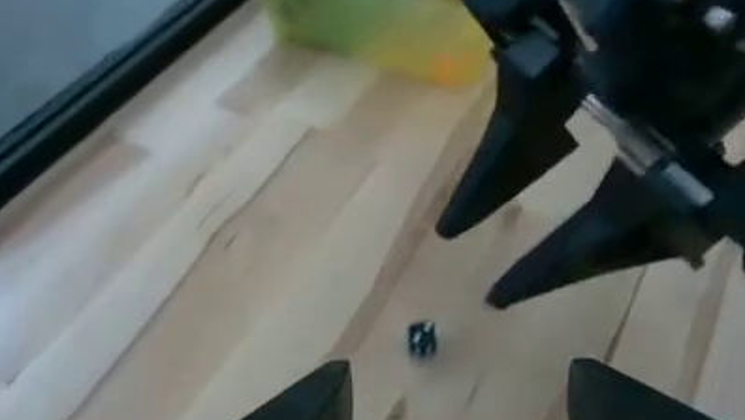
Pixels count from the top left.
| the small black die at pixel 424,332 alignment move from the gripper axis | left by 0.1 in; down by 3.1 in |
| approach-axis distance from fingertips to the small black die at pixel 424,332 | 7.4 in |
